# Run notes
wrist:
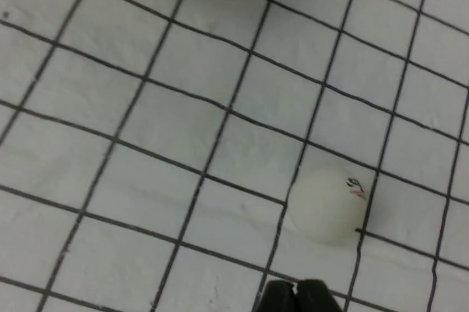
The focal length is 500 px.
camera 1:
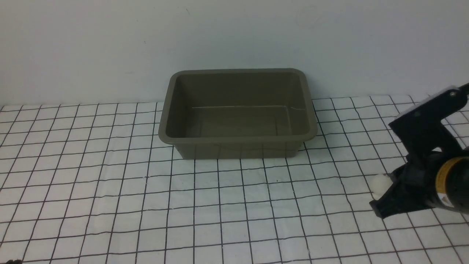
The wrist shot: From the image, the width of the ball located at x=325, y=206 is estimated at 41 millimeters.
